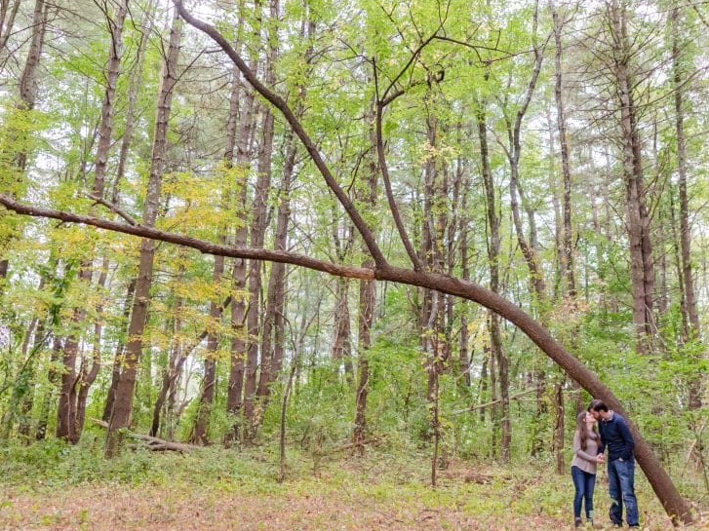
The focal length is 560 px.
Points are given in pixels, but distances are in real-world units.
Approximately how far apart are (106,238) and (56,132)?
781 centimetres

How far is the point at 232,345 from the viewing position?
43.5 feet

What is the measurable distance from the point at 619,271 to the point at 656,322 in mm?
1903

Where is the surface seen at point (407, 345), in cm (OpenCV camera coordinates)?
(138, 213, 1506)

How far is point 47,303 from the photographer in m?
8.77

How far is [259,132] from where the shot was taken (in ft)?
60.3

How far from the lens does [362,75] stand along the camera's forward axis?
11766 mm

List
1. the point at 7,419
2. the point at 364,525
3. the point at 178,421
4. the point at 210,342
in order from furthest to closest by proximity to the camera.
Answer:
the point at 178,421, the point at 210,342, the point at 7,419, the point at 364,525

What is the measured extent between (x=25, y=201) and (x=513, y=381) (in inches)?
552

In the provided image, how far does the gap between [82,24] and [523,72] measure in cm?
1207

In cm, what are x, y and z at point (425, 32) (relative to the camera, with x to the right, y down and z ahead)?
(83, -276, 653)

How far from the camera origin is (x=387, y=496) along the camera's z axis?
883 cm

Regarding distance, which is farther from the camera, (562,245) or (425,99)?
(562,245)

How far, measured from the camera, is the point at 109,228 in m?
5.43

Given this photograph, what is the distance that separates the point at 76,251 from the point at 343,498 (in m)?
6.03

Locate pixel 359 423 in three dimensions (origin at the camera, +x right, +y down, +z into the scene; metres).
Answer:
(0.09, 3.51, 12.53)

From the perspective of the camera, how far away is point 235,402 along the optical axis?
12.6 m

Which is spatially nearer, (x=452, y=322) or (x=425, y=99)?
(x=425, y=99)

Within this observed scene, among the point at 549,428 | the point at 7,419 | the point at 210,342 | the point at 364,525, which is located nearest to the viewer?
the point at 364,525

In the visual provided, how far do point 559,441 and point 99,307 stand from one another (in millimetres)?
9728

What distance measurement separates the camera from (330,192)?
512 inches

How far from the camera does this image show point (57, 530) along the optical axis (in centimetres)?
616

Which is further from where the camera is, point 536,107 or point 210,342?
point 536,107
